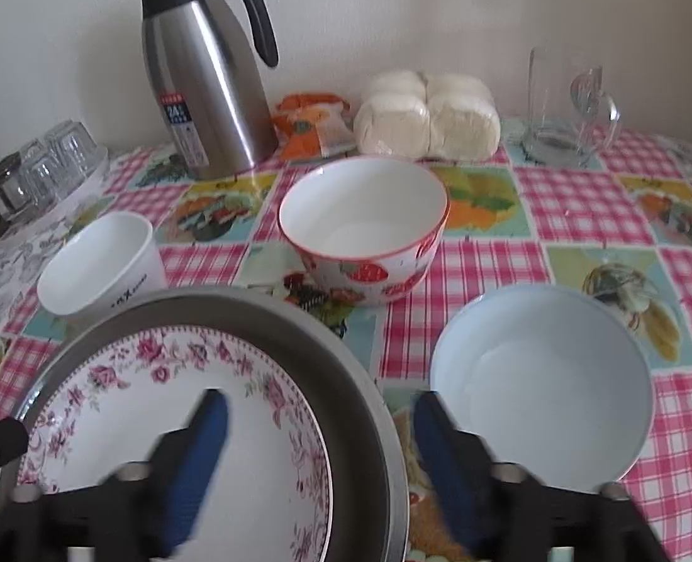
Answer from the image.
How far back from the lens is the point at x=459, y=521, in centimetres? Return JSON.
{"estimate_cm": 6.9}
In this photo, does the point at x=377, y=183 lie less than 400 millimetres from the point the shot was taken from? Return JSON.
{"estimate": true}
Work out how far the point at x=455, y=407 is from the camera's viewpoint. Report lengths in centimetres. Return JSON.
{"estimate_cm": 17.1}
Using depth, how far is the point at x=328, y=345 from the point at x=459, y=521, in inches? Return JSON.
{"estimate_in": 4.5}
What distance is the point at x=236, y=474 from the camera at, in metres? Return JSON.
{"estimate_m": 0.169}
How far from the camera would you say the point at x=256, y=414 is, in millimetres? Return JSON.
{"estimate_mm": 180}
